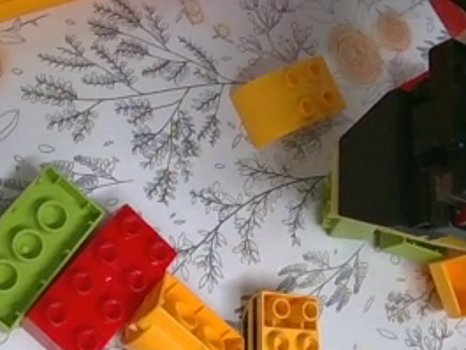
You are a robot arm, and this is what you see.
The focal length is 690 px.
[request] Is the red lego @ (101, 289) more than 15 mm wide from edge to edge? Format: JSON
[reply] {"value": true}
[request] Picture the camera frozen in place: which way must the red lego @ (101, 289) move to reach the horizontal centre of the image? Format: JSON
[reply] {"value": "right"}
